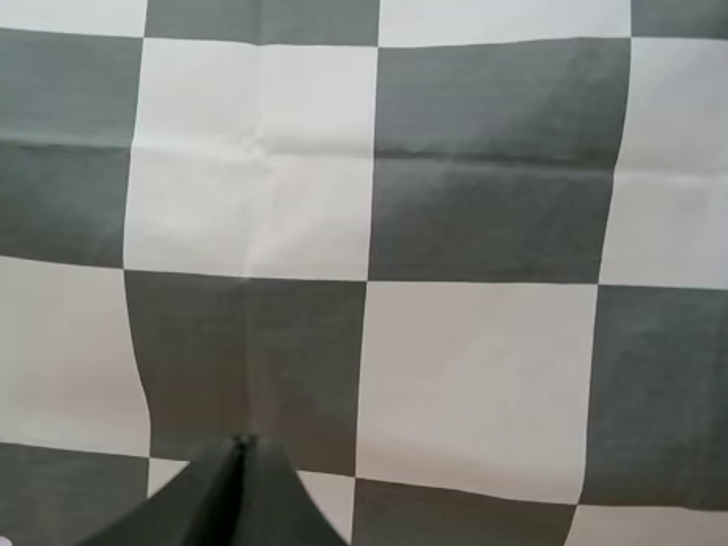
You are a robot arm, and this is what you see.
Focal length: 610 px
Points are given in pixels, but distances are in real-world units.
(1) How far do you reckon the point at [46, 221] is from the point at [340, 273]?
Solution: about 195 millimeters
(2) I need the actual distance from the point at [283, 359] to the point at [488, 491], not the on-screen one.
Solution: about 174 millimeters
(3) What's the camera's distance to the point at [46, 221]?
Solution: about 384 millimeters
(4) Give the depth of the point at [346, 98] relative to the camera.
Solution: about 390 millimeters
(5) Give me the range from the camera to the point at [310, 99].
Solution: about 391 millimeters
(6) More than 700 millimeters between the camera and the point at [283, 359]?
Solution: no
